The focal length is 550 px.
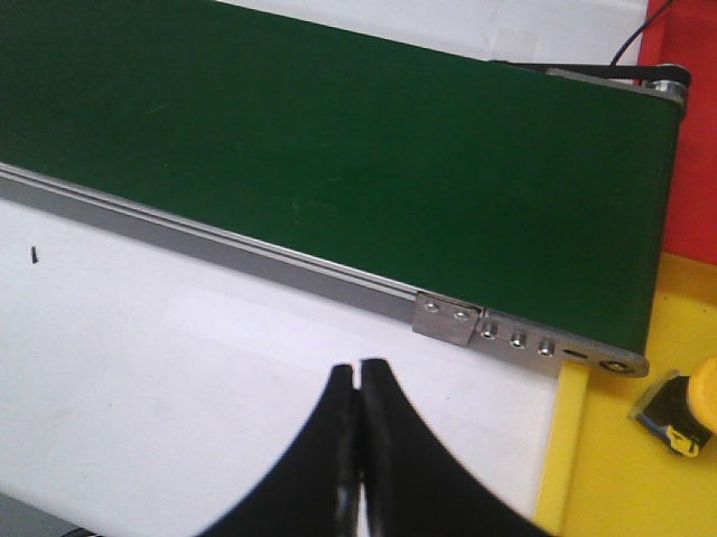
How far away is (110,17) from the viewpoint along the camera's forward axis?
1.176 ft

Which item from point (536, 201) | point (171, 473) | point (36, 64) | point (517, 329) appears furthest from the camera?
point (36, 64)

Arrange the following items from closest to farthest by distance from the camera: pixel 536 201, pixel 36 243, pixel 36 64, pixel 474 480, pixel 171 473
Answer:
1. pixel 474 480
2. pixel 536 201
3. pixel 171 473
4. pixel 36 64
5. pixel 36 243

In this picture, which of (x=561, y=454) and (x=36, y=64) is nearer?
(x=561, y=454)

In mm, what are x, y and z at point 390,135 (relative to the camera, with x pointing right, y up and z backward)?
(20, 68, -313)

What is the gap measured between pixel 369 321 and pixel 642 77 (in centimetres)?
21.5

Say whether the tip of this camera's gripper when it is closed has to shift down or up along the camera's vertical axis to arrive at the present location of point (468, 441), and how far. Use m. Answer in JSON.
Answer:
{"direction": "down", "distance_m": 0.074}

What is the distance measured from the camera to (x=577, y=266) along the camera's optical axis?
27.8 centimetres

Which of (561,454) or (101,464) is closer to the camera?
(561,454)

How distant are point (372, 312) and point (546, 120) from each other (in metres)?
0.152

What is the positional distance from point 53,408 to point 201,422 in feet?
0.300

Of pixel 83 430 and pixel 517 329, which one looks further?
pixel 83 430

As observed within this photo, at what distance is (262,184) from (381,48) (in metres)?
0.113

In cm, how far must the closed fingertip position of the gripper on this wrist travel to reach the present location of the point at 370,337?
22.6

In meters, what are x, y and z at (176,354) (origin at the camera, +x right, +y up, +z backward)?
(-0.111, -0.061, -0.344)

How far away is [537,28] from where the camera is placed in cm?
42.2

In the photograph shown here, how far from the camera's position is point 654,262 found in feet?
0.910

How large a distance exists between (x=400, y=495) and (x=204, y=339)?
297 millimetres

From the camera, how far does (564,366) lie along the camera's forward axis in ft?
0.973

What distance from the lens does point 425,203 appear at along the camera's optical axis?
29.7cm

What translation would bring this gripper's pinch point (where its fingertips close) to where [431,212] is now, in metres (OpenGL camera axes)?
(0.038, 0.055, -0.178)

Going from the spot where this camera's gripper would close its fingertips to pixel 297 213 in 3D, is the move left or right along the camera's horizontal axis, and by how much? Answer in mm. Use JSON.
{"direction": "left", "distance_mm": 34}

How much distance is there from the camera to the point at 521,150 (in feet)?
1.000

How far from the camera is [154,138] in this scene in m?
0.322

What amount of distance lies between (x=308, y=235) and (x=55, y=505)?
21.1cm

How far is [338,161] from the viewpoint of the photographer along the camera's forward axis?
309 millimetres

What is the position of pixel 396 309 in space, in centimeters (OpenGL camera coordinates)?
(2.6, -3.4, -34.6)
